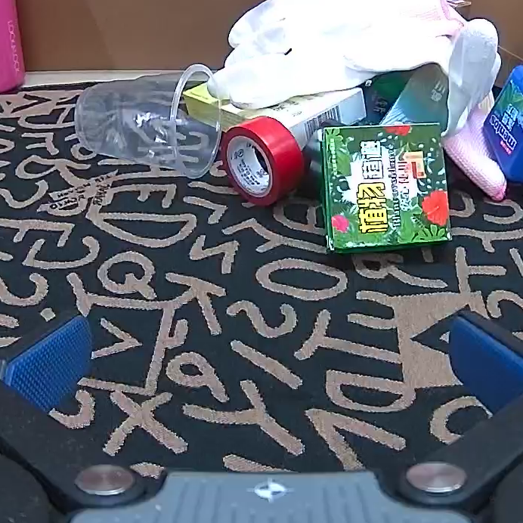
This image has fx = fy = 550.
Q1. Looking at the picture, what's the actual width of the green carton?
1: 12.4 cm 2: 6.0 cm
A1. 2: 6.0 cm

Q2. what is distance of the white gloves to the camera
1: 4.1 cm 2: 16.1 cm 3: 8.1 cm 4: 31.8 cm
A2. 4: 31.8 cm

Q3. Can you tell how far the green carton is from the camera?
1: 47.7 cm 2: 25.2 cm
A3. 2: 25.2 cm

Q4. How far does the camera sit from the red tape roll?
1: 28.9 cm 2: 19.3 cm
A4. 1: 28.9 cm

